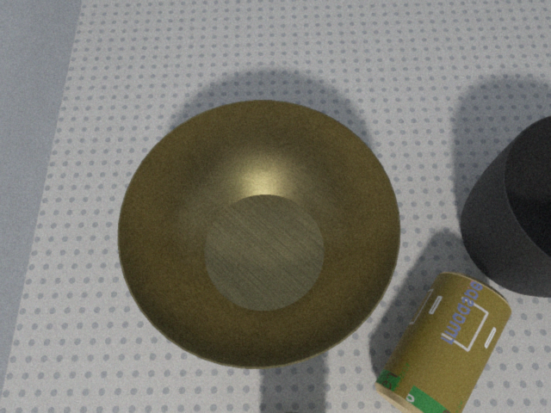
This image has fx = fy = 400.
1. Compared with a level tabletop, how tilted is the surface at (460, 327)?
10 deg
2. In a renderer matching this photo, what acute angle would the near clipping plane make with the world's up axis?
69 deg
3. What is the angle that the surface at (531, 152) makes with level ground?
84 deg
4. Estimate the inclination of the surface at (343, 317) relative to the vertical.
24 deg
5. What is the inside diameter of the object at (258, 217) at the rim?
222 mm
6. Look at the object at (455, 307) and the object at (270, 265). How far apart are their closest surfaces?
48 mm
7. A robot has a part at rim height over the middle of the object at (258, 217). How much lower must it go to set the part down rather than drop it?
98 mm
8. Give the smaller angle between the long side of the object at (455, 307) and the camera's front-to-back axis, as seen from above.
39 deg
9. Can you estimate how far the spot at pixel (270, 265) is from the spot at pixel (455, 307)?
171 mm
